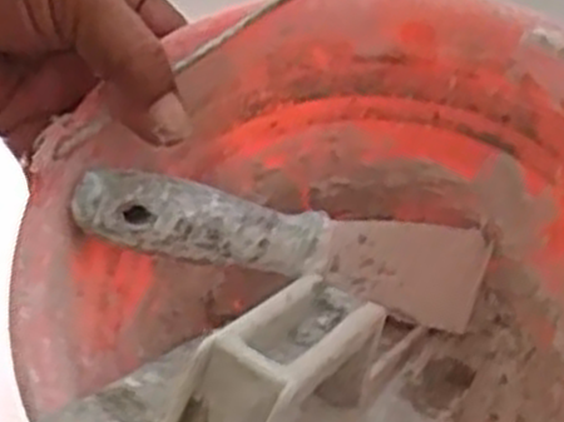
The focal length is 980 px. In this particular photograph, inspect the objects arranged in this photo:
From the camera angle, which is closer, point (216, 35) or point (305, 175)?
point (216, 35)

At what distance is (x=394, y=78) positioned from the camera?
40.6 cm

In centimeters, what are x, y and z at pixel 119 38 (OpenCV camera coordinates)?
(-5.7, -6.1, 34.6)

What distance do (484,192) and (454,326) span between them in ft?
0.214

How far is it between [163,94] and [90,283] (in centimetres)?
7.7

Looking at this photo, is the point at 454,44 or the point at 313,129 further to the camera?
the point at 313,129

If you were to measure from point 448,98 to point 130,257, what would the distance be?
14.6 centimetres

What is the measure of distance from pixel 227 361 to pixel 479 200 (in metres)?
0.207

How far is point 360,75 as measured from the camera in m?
0.408

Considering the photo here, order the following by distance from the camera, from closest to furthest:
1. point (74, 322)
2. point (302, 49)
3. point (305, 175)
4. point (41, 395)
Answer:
point (41, 395)
point (74, 322)
point (302, 49)
point (305, 175)

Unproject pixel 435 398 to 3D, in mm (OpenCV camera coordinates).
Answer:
(62, 76, 401)

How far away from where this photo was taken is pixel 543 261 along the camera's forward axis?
1.415 ft

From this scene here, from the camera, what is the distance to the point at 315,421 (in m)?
0.363

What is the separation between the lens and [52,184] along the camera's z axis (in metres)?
0.356

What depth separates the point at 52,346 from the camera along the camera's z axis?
33.5 centimetres

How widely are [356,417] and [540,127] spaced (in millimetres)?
137

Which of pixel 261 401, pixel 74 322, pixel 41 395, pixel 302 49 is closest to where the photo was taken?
pixel 261 401

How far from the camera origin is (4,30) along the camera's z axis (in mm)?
342

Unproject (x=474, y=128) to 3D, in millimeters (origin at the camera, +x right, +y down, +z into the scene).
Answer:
(81, -35, 414)

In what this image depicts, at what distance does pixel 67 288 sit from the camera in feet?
1.165

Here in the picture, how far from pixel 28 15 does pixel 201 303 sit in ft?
0.539

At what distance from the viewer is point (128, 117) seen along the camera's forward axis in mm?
357

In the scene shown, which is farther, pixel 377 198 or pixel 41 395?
pixel 377 198
